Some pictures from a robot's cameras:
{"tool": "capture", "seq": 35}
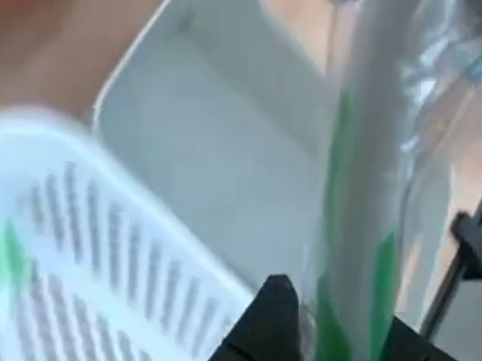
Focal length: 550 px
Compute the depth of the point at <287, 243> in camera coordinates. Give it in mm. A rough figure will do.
328mm
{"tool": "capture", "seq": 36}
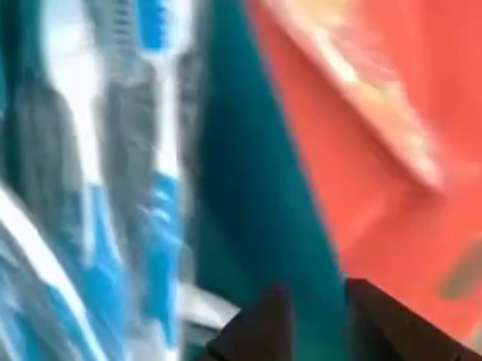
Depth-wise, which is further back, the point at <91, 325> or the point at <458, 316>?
the point at <458, 316>
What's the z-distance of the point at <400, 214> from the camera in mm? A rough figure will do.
283mm
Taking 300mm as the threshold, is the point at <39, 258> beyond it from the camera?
no
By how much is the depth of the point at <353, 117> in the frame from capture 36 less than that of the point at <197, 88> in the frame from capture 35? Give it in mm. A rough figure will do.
62mm
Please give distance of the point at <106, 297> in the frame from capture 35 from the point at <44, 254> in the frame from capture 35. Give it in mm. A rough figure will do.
35mm
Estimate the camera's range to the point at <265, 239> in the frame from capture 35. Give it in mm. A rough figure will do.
319mm
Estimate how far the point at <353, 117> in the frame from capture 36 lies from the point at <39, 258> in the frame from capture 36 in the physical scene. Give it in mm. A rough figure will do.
160mm
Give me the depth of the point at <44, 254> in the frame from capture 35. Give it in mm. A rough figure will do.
231mm
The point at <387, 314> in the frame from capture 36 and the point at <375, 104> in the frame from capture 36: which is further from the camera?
the point at <375, 104> in the frame from capture 36
